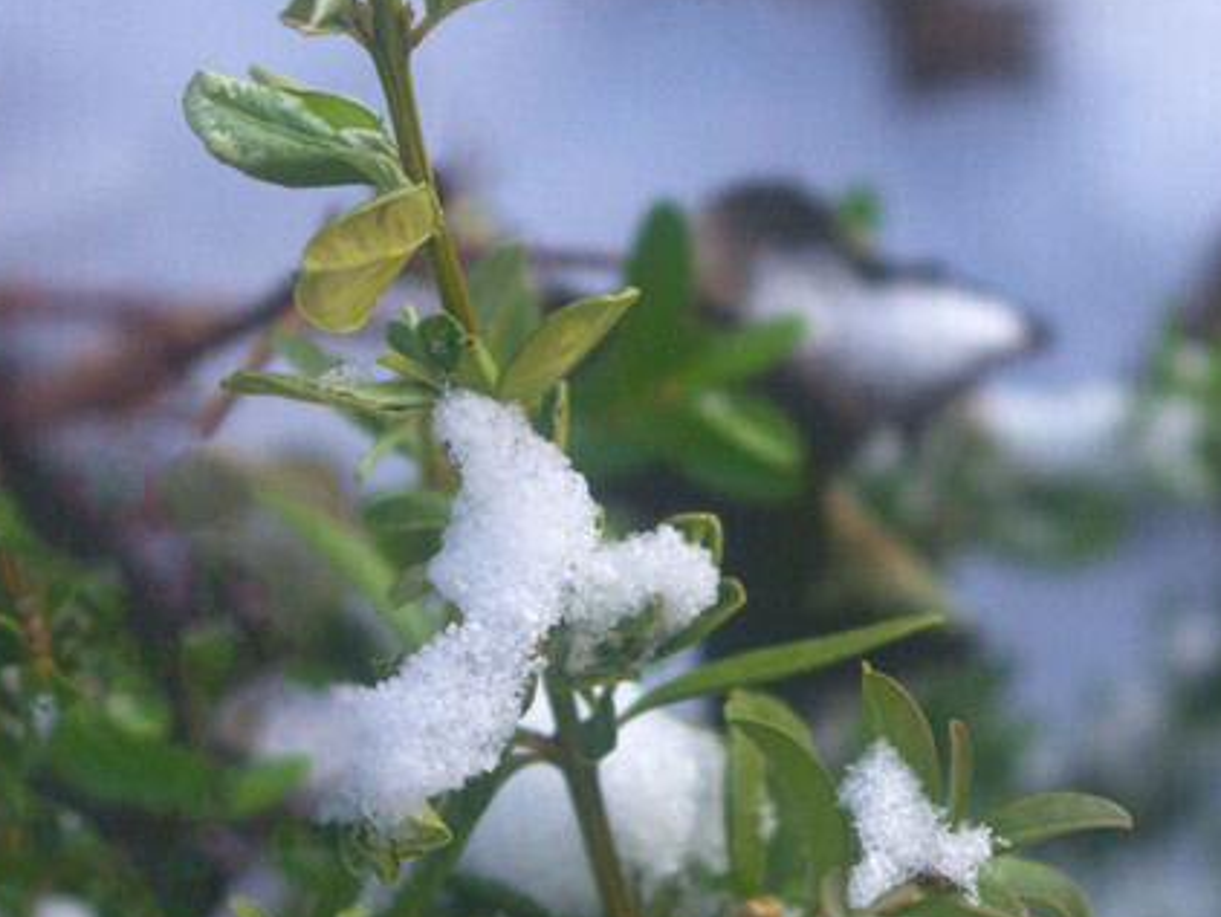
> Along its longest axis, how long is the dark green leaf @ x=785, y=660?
Around 2.7 centimeters
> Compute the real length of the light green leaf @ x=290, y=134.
Around 1.6 centimeters
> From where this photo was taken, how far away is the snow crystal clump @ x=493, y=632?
Around 18.0 centimeters
